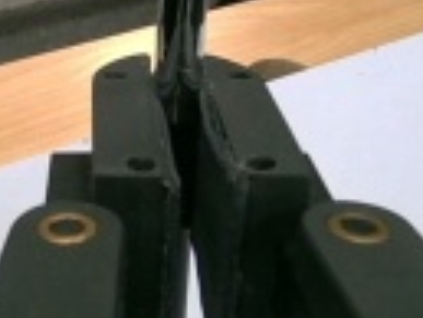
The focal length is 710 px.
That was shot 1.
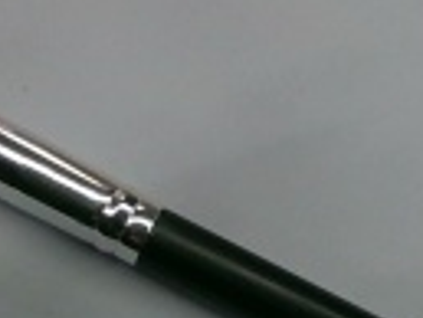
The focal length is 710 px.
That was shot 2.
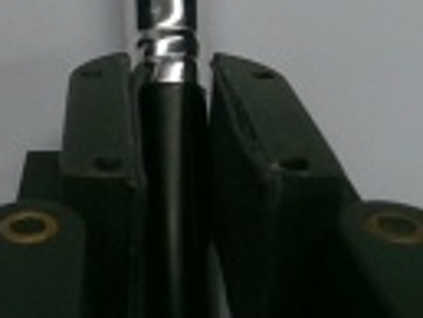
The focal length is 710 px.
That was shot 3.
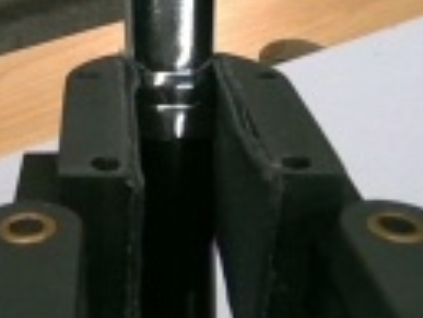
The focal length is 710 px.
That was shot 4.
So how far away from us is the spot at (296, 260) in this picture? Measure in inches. 3.1 inches
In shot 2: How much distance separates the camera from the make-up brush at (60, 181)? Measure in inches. 5.4 inches
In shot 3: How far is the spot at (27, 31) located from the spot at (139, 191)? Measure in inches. 2.1 inches
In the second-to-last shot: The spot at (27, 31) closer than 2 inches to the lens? No
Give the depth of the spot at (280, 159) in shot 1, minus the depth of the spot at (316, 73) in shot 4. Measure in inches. -12.7 inches
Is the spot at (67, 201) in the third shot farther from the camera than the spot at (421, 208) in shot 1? No
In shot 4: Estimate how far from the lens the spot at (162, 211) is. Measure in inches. 3.5 inches
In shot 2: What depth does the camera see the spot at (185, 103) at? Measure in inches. 6.2 inches
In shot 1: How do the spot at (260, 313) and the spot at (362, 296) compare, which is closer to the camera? The spot at (362, 296)
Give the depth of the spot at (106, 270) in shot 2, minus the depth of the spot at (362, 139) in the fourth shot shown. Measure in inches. -9.3 inches
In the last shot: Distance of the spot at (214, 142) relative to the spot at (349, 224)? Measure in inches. 1.0 inches
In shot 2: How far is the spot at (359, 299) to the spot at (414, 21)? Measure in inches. 2.8 inches
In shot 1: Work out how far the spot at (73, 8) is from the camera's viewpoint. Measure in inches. 59.0 inches
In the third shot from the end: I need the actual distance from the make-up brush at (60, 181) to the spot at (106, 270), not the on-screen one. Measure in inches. 0.8 inches
